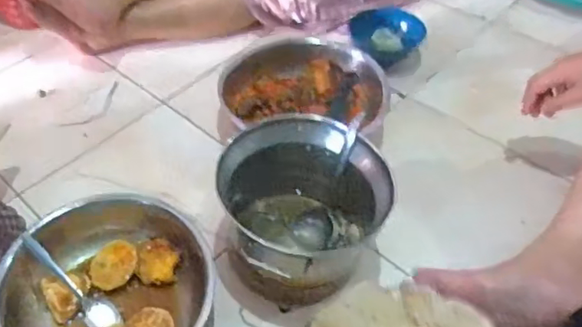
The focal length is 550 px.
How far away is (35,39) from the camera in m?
1.030

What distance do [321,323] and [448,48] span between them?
0.696 metres

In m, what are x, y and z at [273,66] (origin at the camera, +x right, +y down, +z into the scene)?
(-0.037, -0.178, 1.013)

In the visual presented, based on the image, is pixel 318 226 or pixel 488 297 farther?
pixel 318 226

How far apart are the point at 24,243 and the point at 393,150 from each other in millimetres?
574

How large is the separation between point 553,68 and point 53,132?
0.760 m

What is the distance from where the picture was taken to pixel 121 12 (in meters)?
0.962

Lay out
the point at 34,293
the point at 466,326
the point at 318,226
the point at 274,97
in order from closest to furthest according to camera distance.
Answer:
the point at 466,326 < the point at 34,293 < the point at 318,226 < the point at 274,97

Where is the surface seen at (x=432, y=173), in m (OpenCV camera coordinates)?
(0.208, 0.015, 0.895)

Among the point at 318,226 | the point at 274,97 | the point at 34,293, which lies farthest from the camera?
the point at 274,97

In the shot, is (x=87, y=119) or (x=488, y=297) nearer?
(x=488, y=297)

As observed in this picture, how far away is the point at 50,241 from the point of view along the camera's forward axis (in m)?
0.675

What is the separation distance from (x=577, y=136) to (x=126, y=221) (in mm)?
666

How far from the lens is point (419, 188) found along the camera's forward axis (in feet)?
2.880

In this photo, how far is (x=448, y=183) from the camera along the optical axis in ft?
2.900

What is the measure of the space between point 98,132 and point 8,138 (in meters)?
0.153

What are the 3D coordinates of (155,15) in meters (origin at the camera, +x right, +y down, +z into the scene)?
(-0.261, -0.283, 1.018)

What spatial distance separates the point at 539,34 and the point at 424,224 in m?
0.532

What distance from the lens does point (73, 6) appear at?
897 millimetres

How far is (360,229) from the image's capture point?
772 mm

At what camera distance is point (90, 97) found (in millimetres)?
958

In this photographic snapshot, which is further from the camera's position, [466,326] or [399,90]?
[399,90]

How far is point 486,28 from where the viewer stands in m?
1.154
